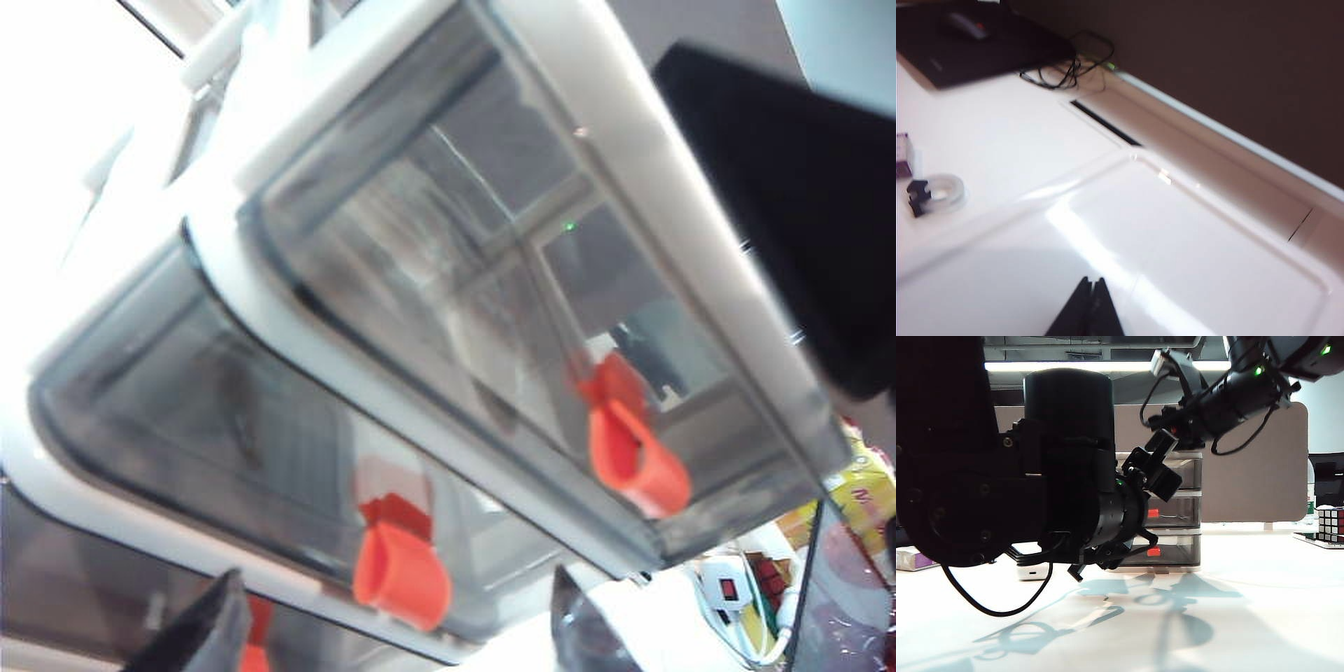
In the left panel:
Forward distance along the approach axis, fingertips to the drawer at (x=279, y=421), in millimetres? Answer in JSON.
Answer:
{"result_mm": 19}
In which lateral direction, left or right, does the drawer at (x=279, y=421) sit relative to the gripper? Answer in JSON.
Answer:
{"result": "left"}
